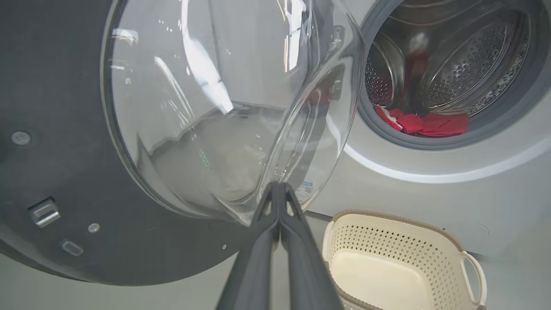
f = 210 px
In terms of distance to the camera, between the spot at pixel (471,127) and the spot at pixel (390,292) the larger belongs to the spot at pixel (390,292).
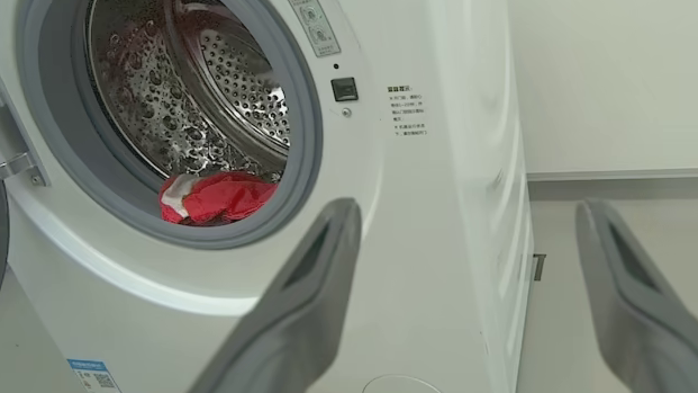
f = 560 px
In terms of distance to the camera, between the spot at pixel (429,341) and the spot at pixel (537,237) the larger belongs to the spot at pixel (537,237).
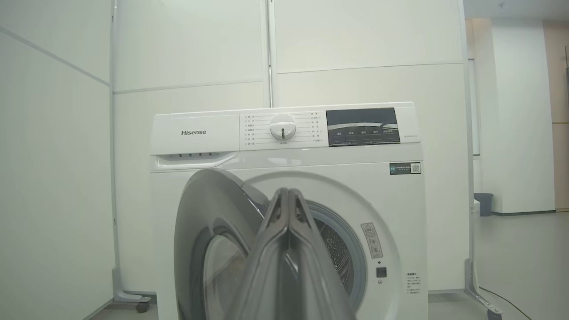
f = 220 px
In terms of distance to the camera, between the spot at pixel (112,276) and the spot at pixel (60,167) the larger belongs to the spot at pixel (112,276).
